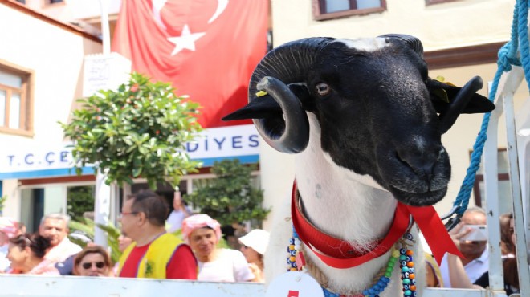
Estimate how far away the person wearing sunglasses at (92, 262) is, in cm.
395.1
